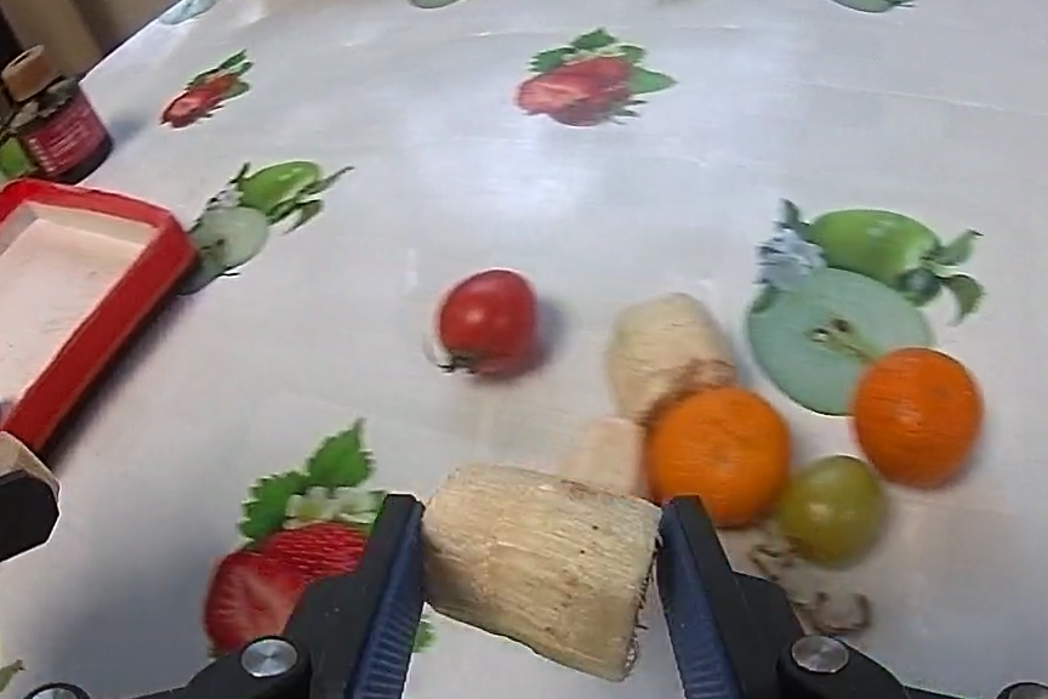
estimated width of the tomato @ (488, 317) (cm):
3.0
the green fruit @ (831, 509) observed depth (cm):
16.3
